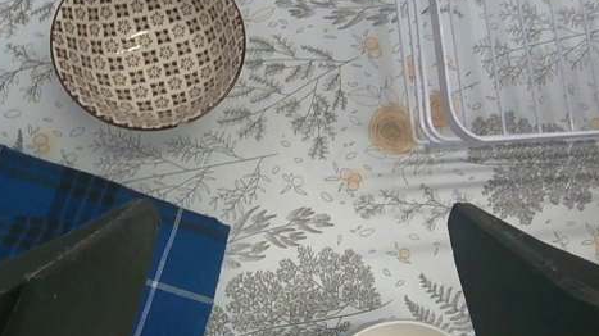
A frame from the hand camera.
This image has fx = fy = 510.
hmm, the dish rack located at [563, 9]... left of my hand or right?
Right, judging by the image.
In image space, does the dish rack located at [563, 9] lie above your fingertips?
Yes.
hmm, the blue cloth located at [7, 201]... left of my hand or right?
Left, judging by the image.
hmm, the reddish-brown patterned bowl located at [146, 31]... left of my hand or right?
Left, judging by the image.
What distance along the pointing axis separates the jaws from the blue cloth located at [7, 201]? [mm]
About 94 mm, forward only.
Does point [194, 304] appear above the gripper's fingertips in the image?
No.
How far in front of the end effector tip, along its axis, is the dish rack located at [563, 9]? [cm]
Around 29.4 cm forward.
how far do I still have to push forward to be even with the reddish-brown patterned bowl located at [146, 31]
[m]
0.213 m from the fingertips.
